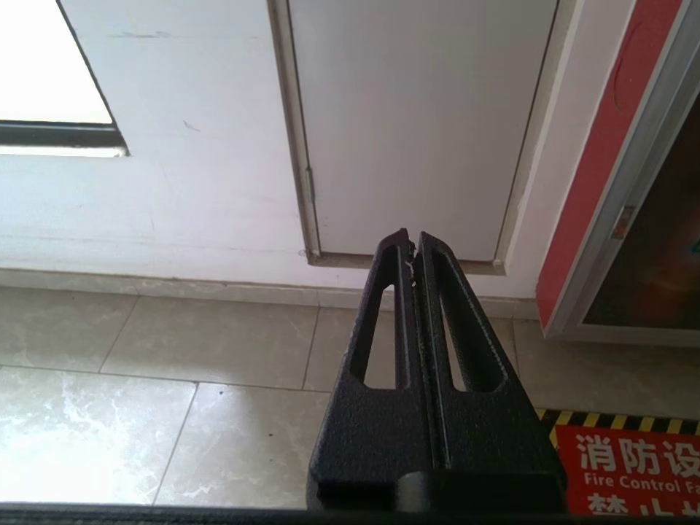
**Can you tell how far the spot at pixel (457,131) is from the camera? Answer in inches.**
41 in.

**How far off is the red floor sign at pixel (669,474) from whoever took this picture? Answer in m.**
1.09 m.

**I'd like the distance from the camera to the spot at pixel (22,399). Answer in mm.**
1314 mm.

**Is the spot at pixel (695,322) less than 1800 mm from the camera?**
Yes.

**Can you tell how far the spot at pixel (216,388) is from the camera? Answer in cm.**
131 cm.

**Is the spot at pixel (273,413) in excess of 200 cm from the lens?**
No.

